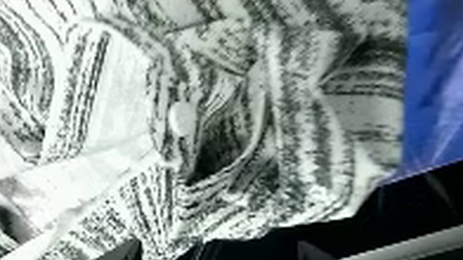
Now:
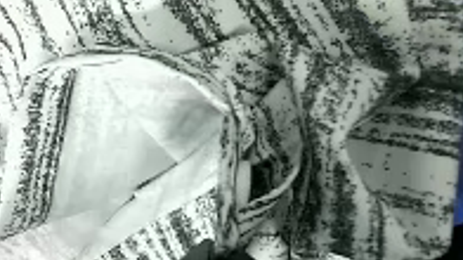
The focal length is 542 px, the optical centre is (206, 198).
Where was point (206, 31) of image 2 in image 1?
[211, 11]
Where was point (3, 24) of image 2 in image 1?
[60, 3]
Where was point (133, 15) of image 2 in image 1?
out of view
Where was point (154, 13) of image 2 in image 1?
out of view
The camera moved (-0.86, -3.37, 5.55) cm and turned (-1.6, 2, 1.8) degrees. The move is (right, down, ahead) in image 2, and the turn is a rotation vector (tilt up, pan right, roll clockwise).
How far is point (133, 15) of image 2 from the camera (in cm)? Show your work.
In image 1: out of view, so can't triangulate
Depth by eye ≈ 17.6 cm
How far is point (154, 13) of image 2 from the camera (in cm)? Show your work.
In image 1: out of view, so can't triangulate
Depth by eye ≈ 17.5 cm
